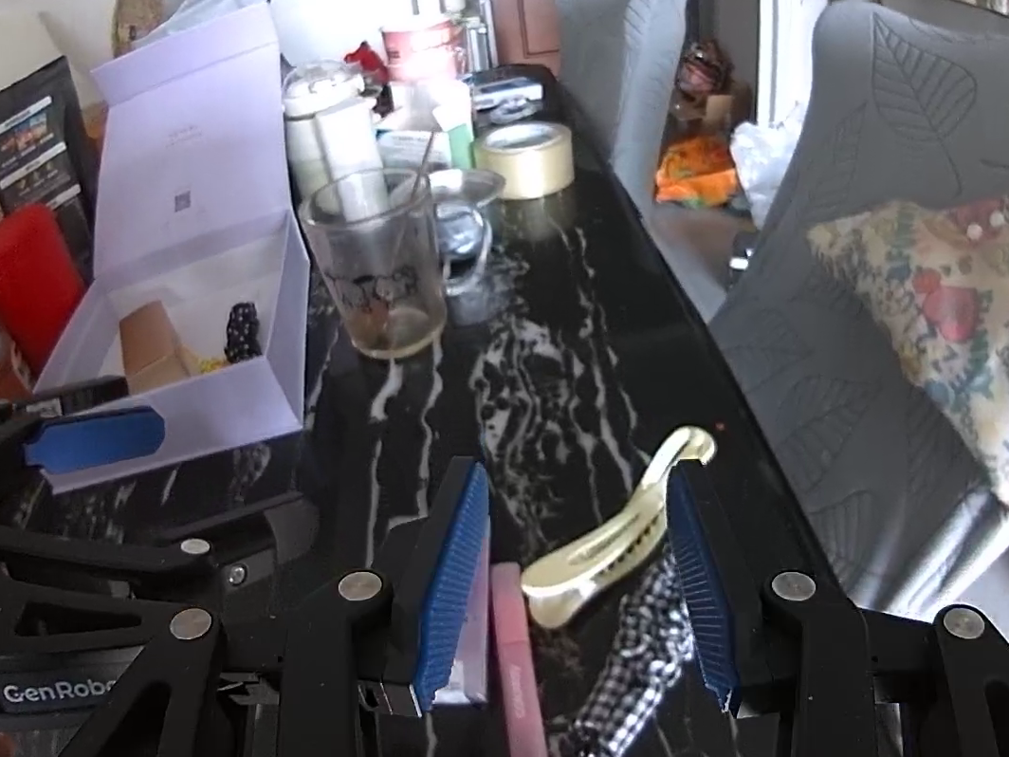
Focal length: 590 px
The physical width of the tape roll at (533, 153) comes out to 97 mm.
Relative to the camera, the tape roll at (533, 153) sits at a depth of 551 mm.
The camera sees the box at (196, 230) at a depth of 448 mm.
